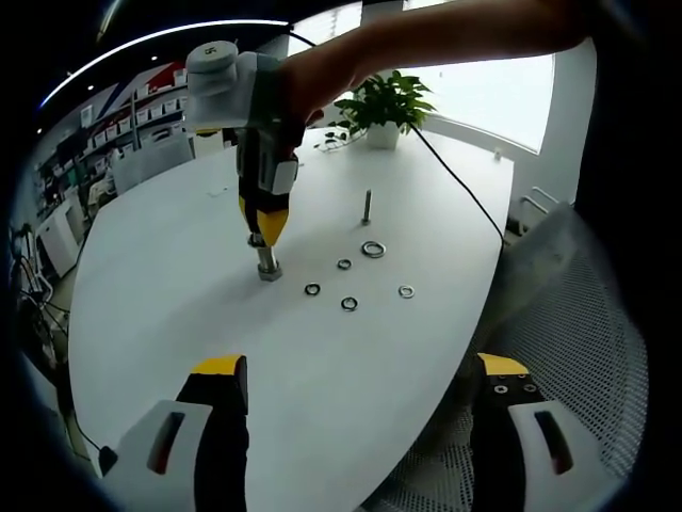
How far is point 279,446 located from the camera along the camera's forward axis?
12.9 cm

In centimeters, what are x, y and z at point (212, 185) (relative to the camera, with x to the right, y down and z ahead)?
(-38.9, -21.0, 51.1)

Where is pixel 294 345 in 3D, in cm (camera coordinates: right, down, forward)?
(-5.8, 8.3, 20.6)

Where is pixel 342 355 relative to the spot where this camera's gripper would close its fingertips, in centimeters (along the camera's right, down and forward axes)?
(-1.4, 3.2, 8.7)

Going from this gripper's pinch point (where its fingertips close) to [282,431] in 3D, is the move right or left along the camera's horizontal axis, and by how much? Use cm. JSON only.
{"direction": "left", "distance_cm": 6.1}

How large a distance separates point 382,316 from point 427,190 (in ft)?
1.372

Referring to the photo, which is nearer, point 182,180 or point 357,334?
point 357,334

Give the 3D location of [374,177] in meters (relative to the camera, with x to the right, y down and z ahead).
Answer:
(0.057, -0.224, 0.575)

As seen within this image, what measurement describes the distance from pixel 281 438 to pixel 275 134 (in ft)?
0.803

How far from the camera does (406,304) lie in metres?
0.256

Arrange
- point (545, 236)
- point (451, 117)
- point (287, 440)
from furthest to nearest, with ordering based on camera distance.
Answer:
point (451, 117) > point (545, 236) > point (287, 440)

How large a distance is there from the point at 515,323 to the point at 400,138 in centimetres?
125.6

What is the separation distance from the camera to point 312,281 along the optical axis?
27.6 cm

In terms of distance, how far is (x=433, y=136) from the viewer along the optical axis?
144.5 cm

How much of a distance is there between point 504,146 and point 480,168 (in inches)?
59.43

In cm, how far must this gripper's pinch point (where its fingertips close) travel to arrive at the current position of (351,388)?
8.3

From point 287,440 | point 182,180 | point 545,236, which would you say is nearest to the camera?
point 287,440

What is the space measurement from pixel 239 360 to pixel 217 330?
0.497 feet

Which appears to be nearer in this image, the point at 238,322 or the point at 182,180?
the point at 238,322

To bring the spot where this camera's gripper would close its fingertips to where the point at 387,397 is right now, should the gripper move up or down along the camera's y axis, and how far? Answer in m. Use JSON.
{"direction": "down", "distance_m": 0.062}

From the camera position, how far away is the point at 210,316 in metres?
0.218

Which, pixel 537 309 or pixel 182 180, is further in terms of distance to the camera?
pixel 182 180

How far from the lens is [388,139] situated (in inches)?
32.99

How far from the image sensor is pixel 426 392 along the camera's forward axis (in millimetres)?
176

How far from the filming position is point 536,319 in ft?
0.613

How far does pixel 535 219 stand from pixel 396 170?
1.252 meters

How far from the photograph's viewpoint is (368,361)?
20.0 cm
